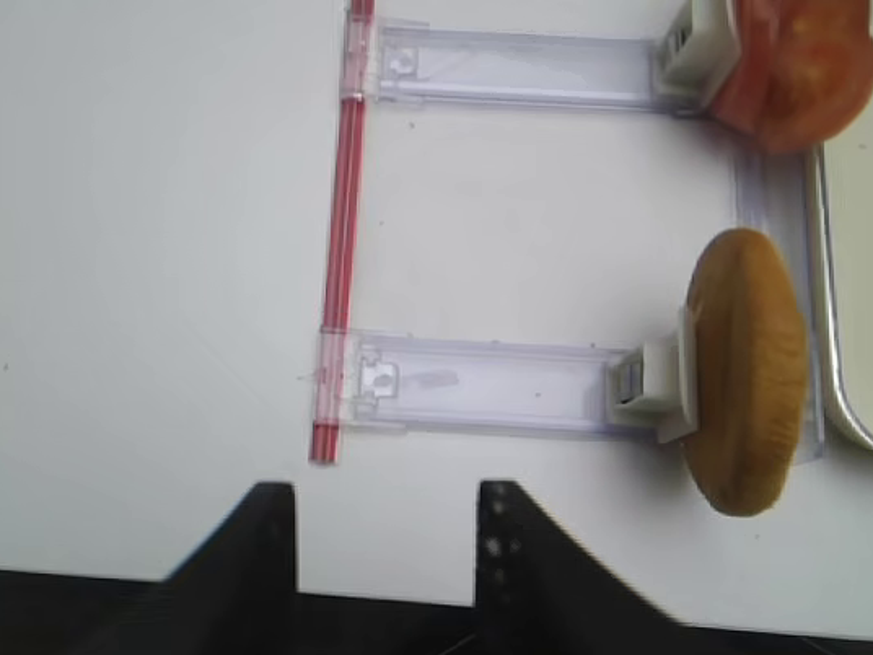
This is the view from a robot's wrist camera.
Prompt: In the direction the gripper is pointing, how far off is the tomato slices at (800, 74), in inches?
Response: 8.3

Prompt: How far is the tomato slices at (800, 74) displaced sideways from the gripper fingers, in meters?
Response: right by 0.156

